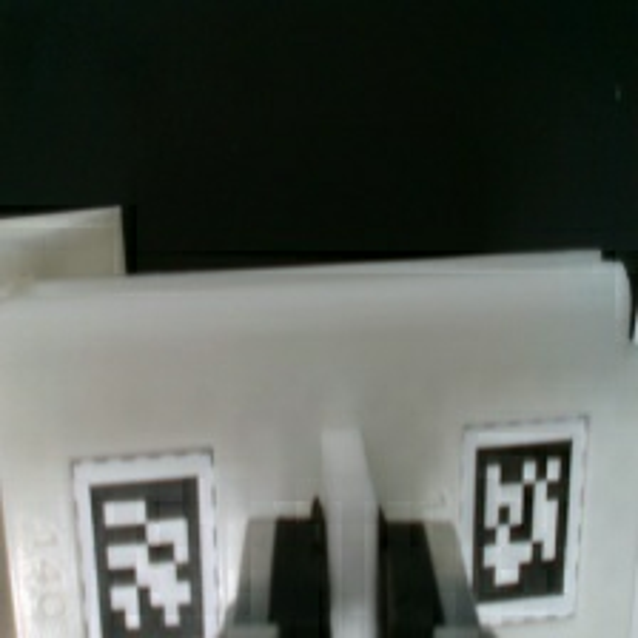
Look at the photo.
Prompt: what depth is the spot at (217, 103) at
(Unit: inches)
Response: 5.2 inches

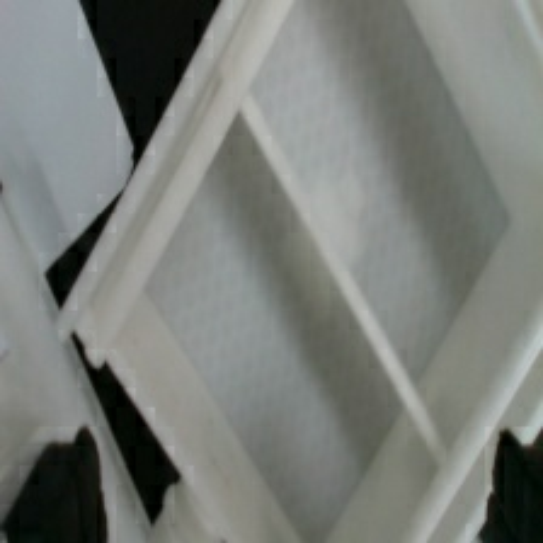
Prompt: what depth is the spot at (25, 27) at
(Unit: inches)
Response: 6.0 inches

